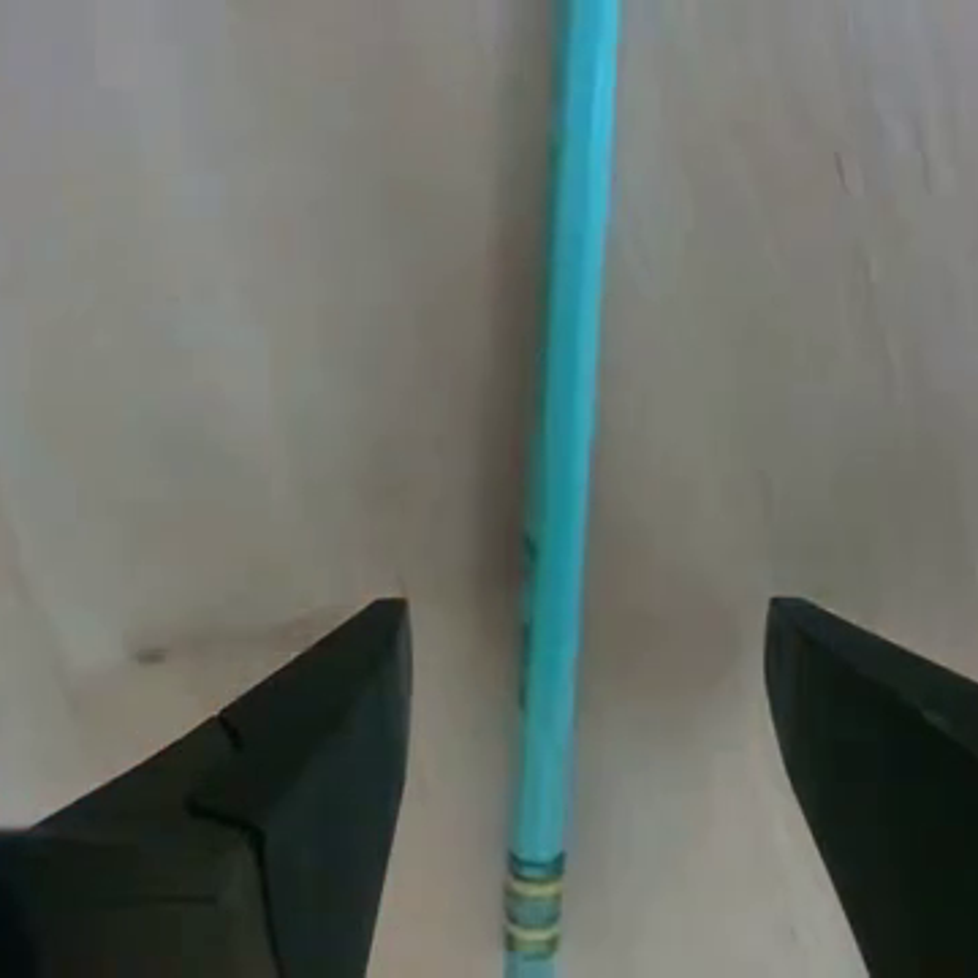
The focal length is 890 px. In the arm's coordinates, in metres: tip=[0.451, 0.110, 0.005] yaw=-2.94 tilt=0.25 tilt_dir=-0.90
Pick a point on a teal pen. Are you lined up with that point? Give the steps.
Teal pen: pixel (566, 408)
Going straight down, the gripper lands at: (613, 613)
Gap right in the image ≈ -0.007 m
Gap up in the image ≈ 0.027 m
Image right, in the arm's axes = (cos(yaw), sin(yaw)) = (cos(-2.94), sin(-2.94)) = (-0.980, -0.200)
Image up, in the arm's axes = (-sin(yaw), cos(yaw)) = (0.200, -0.980)
Move = gap right * image right + gap up * image up = -0.007 * (-0.980, -0.200) + 0.027 * (0.200, -0.980) = (0.012, -0.025) m
New position = tip + move = (0.451, 0.110) + (0.012, -0.025) = (0.463, 0.085) m
Distance to move = sqrt(0.012^2 + (-0.025)^2) = 0.028 m
Lined up (within 0.02 m)? 0.028 >= 0.02, so no
